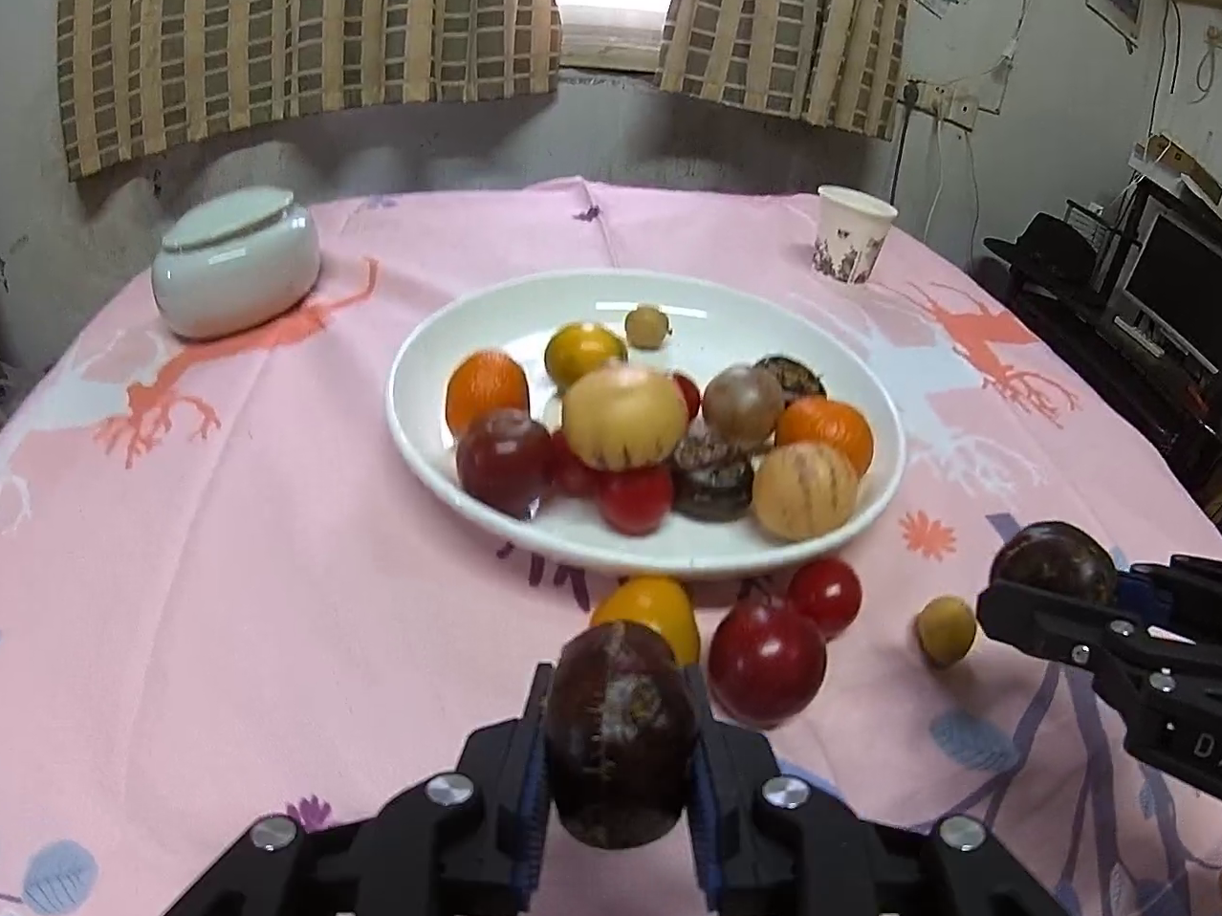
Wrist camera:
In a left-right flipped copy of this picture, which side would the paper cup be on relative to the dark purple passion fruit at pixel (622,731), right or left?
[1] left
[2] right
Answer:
1
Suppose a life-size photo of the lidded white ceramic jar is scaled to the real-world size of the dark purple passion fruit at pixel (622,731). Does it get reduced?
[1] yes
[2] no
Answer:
1
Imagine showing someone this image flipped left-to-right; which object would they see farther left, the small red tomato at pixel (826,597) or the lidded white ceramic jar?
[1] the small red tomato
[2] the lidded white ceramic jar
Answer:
1
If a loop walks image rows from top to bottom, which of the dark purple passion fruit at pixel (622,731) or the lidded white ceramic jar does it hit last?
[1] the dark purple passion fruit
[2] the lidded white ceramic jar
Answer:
1
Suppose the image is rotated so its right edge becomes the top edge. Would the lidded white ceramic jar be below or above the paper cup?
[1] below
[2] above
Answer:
1
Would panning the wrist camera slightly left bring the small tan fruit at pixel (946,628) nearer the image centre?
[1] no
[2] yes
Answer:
1
